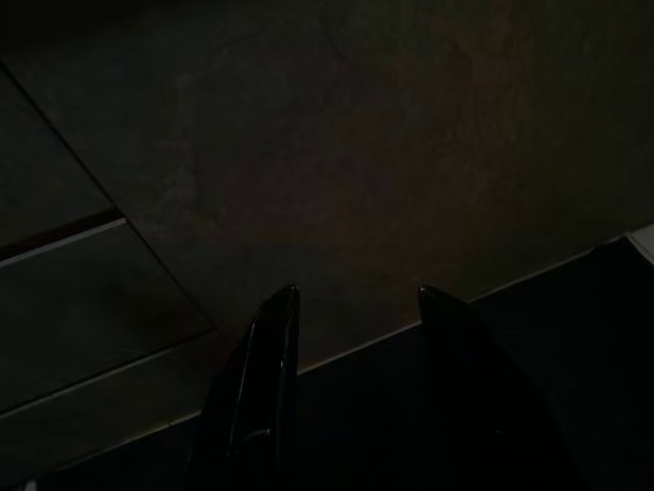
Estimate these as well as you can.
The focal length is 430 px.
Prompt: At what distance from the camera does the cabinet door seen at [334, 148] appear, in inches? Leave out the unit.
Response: 15.5

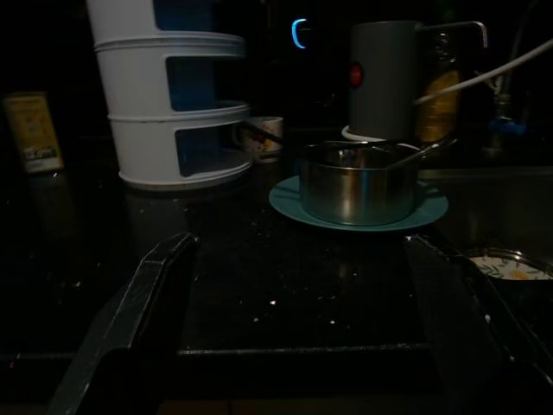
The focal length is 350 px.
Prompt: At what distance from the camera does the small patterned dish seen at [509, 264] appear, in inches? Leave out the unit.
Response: 21.4

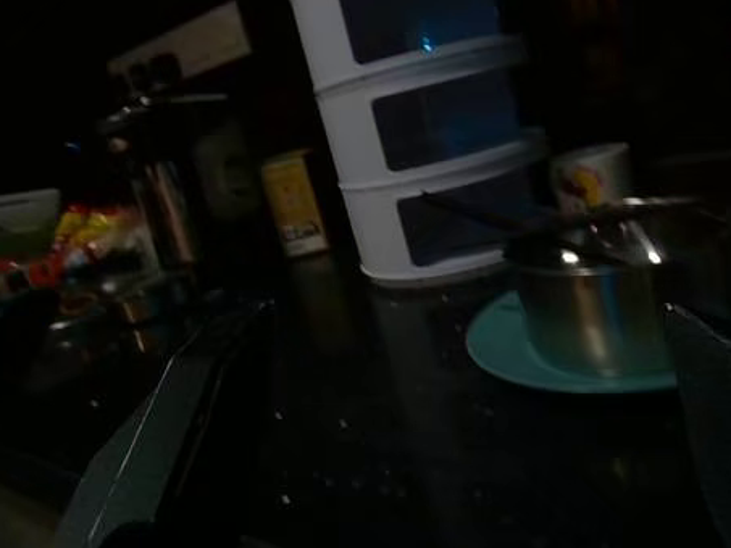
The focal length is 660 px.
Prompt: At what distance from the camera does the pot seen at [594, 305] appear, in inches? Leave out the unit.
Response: 14.1

